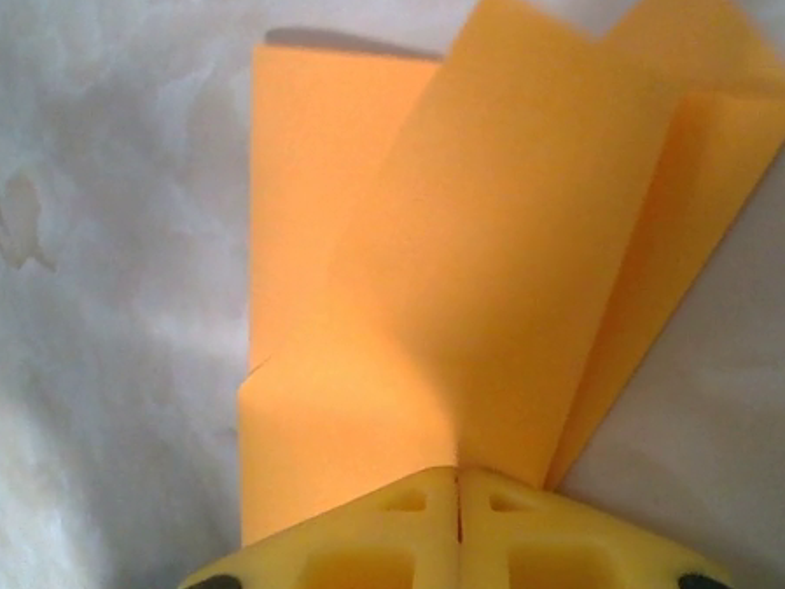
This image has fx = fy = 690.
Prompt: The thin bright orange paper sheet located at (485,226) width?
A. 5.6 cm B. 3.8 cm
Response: A

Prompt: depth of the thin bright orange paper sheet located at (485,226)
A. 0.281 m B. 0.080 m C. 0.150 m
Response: B

